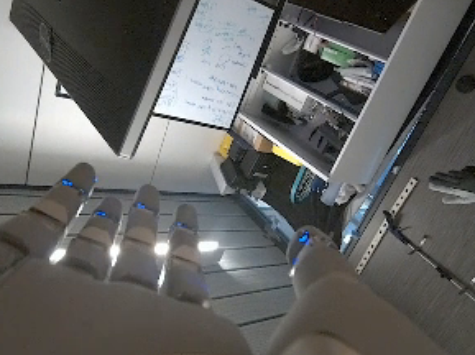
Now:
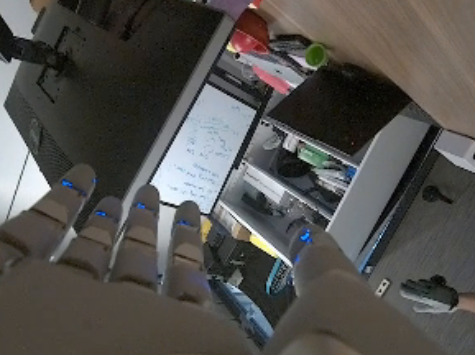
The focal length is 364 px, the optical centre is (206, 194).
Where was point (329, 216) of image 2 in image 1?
[354, 118]
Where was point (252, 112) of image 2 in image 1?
[269, 12]
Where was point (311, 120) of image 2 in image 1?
[335, 8]
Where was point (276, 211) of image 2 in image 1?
[299, 119]
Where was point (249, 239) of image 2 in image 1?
[271, 149]
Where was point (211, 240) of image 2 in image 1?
[233, 155]
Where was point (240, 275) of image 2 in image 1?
[264, 187]
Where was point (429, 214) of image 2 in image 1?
[463, 106]
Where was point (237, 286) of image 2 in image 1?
[261, 199]
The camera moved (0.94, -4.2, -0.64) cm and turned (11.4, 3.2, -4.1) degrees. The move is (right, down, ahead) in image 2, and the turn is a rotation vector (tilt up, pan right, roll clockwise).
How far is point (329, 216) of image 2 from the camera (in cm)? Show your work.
Match in image 1: (354, 118)
Lens distortion: small, but non-square pixels can throw off triangulation
Depth by eye ≈ 209.1 cm
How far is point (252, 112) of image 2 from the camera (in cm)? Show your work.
Match in image 1: (269, 12)
Lens distortion: small, but non-square pixels can throw off triangulation
Depth by eye ≈ 246.6 cm
